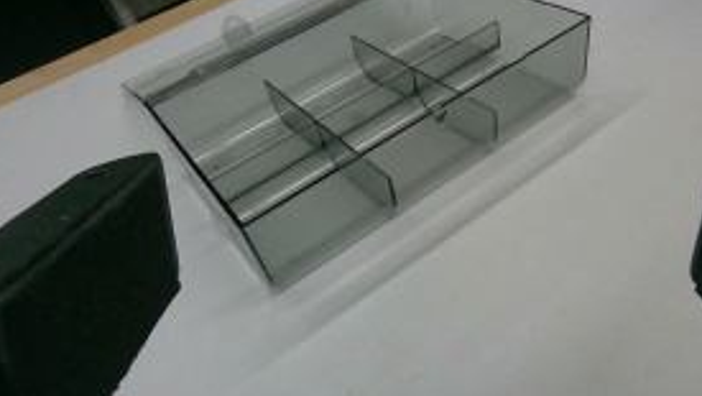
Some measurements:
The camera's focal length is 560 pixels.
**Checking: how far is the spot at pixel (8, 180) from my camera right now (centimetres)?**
35.9 cm.

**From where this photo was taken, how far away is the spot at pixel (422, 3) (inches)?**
13.5 in.

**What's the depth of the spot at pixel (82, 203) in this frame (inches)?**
3.0 in.

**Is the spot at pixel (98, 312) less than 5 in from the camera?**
Yes.

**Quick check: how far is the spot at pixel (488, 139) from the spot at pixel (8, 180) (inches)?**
11.6 in.

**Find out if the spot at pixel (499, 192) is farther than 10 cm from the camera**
Yes.

